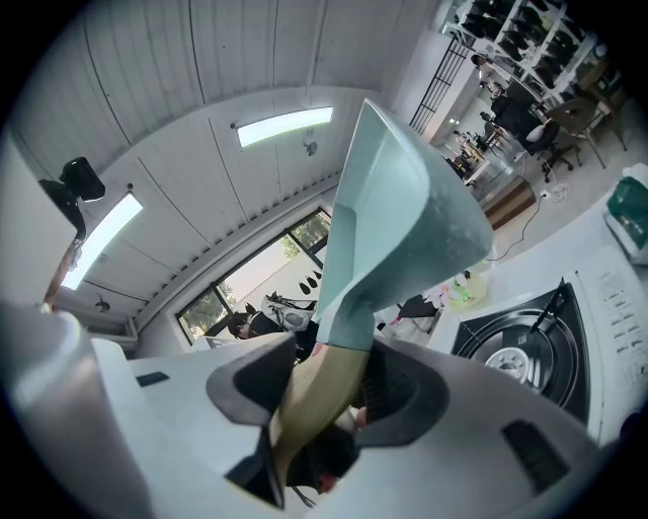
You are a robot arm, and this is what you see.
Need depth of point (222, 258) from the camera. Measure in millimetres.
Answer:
2404 millimetres
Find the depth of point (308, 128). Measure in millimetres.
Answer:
1828 millimetres
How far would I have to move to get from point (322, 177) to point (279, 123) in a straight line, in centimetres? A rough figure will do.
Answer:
200 centimetres
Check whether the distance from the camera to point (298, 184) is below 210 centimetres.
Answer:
no
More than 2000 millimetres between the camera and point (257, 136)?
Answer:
no
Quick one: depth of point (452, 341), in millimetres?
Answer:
230 millimetres
